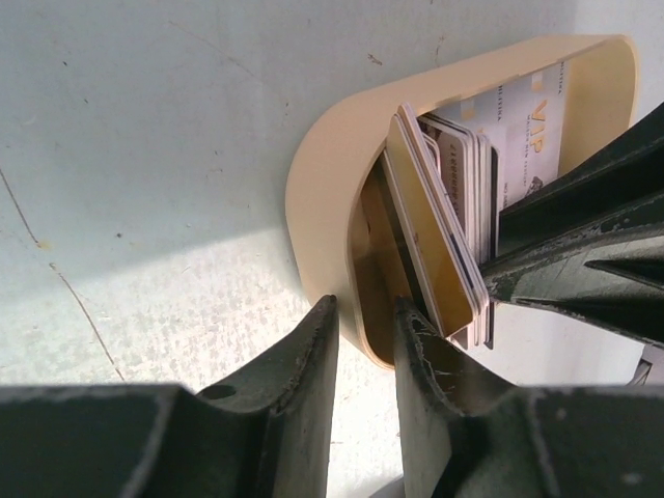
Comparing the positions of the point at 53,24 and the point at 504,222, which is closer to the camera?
the point at 53,24

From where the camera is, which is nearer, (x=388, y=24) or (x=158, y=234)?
(x=158, y=234)

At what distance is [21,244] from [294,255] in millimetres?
84

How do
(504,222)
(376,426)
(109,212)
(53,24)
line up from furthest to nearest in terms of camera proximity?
(376,426)
(504,222)
(109,212)
(53,24)

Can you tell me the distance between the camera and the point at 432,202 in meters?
0.119

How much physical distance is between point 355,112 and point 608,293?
102mm

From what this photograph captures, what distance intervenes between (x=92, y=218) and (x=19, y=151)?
23 millimetres

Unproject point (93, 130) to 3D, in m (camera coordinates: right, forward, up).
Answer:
(-0.061, 0.120, 0.031)

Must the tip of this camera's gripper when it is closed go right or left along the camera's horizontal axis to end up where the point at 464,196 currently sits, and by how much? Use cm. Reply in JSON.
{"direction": "right", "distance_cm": 3.0}

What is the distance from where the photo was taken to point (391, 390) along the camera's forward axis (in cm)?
24.6

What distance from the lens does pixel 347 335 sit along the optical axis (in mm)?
149

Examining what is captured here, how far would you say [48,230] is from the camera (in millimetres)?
122

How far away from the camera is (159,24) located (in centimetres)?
12.0

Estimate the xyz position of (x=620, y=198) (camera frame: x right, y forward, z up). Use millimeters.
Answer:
(94, 136, 16)

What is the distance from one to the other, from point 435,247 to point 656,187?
3.01 inches

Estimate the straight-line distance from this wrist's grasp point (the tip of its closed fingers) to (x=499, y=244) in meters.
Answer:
0.052

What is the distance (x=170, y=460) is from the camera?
0.110 feet

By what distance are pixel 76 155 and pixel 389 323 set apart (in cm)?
10.7

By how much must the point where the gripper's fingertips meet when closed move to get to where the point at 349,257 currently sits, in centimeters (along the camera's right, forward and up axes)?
(-0.6, -2.1, 1.6)

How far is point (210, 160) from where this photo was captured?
141mm

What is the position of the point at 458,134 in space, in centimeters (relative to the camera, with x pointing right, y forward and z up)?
(3.8, 13.1, 3.4)

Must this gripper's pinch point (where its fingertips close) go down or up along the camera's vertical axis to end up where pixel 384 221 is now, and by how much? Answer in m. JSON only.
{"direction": "up", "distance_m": 0.027}

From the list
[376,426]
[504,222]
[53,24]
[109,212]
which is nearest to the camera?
[53,24]

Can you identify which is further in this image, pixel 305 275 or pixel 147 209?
pixel 305 275

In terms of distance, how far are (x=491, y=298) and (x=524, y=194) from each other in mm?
105

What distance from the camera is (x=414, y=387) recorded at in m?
0.077

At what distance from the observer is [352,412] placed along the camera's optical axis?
23.1 cm
